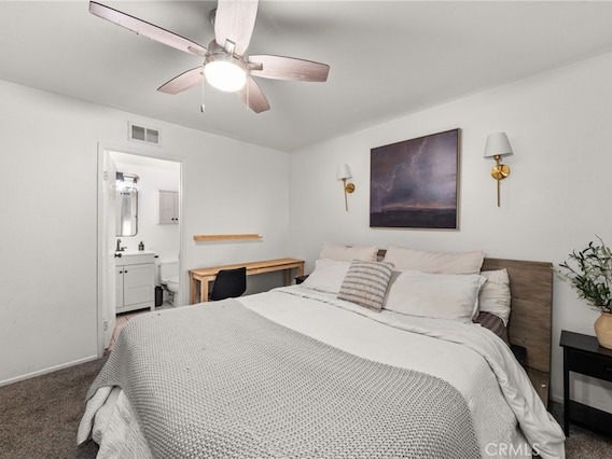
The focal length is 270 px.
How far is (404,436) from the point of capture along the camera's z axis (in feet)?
2.70

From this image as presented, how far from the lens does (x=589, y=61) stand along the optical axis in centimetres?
184

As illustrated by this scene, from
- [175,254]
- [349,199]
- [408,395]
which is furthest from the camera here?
[175,254]

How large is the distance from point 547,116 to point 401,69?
114 cm

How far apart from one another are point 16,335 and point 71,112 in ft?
6.41

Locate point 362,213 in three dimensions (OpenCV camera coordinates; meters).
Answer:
(0.67, -0.19, 3.23)

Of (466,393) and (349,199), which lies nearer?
(466,393)

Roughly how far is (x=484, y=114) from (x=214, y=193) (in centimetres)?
297

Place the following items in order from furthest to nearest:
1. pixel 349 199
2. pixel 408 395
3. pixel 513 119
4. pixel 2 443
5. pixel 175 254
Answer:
pixel 175 254, pixel 349 199, pixel 513 119, pixel 2 443, pixel 408 395

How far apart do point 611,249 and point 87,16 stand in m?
3.45

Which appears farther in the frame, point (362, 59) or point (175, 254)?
point (175, 254)

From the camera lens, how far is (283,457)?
0.73 meters

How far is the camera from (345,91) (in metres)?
2.33

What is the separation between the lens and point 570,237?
1.90 meters

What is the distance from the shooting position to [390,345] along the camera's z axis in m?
1.47

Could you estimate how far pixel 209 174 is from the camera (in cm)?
345

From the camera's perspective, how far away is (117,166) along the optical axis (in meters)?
4.32

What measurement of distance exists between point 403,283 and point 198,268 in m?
2.38

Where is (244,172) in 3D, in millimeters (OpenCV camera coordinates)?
(-851, -779, 3780)

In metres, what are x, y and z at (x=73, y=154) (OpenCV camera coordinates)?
(-2.10, -0.68, 2.51)

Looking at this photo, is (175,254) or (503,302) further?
(175,254)

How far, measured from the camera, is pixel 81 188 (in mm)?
2554

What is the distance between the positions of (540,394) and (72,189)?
4.02 metres
